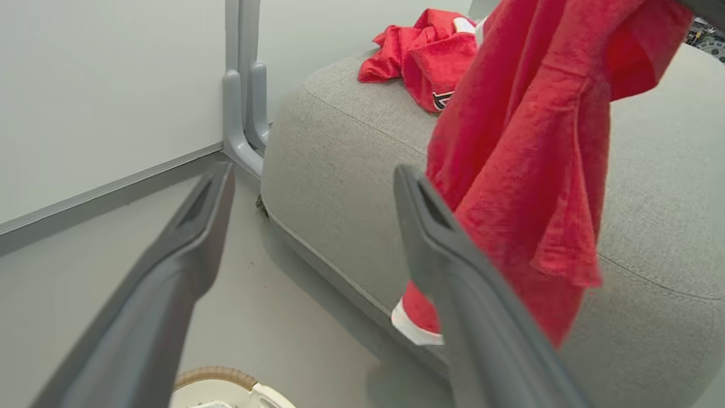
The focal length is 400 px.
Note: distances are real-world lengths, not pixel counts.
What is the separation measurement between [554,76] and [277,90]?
0.727 metres

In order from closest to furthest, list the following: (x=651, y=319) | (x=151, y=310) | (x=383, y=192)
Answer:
1. (x=151, y=310)
2. (x=651, y=319)
3. (x=383, y=192)

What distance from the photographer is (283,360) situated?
575 millimetres

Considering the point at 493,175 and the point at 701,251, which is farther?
the point at 701,251

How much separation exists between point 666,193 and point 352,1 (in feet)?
2.358

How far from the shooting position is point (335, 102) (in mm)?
502

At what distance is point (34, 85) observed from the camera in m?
0.461

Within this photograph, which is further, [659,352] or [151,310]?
[659,352]

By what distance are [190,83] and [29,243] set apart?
384 millimetres

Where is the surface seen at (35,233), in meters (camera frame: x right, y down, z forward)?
(-0.558, 0.056, 0.612)

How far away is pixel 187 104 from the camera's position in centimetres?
67.6

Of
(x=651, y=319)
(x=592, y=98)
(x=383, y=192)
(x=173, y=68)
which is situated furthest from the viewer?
(x=173, y=68)

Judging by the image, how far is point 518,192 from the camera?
0.227 meters

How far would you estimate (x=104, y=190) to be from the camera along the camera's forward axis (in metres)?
0.635

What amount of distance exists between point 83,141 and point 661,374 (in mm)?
748

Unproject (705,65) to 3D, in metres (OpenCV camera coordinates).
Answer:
(0.705, -0.286, 0.867)

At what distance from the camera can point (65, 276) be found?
573 millimetres

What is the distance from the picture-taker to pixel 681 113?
589mm

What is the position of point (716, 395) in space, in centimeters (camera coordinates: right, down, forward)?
(54.6, 29.5, 70.3)

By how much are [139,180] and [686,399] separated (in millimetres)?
774

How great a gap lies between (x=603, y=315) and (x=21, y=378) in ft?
2.144

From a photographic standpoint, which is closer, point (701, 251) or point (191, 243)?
point (191, 243)

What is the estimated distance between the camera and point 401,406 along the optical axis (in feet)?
1.877
